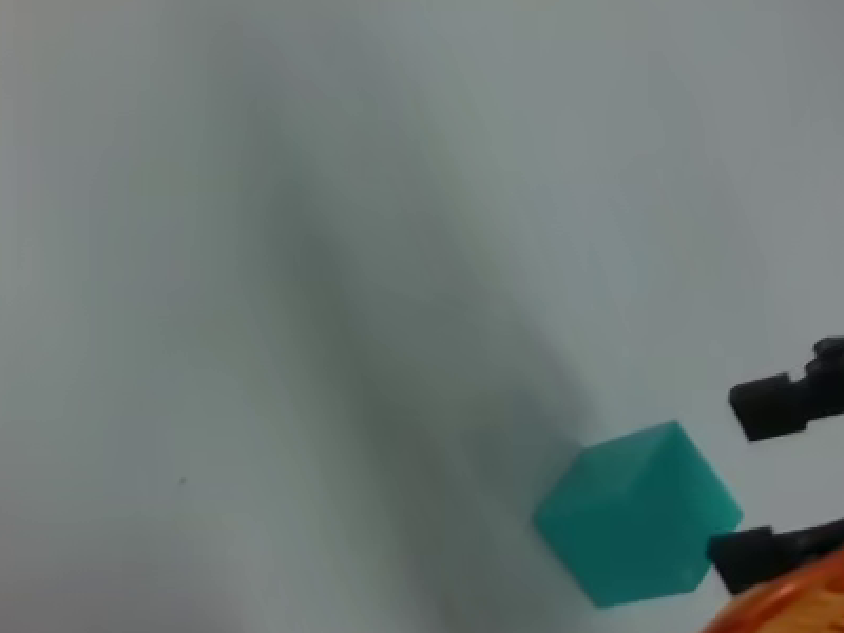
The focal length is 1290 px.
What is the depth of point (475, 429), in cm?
36.1
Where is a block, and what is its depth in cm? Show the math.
Location: (638, 503)
Opposite edges: (587, 448), (692, 588)
Apparent size = sqrt((692 - 587)^2 + (588 - 448)^2) = 175 px
Actual size: about 4.9 cm
Distance = focal length * actual size / apparent size = 1290 * 4.9 / 175 = 36.1 cm
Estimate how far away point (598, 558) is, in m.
0.357
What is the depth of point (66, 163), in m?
0.322
